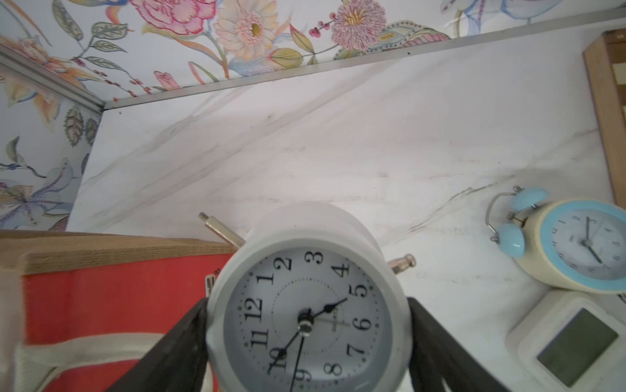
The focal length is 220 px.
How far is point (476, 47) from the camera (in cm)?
33.8
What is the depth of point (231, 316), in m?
0.09
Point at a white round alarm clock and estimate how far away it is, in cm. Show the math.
Pixel: (309, 306)
Opposite edges: (209, 296), (405, 296)
Size in the image = 405 - 209 = 196 px
Actual size ≈ 7.6 cm
Depth = focal length · actual size / size in the image = 220 · 7.6 / 196 = 8.5 cm
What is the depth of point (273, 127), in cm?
40.7
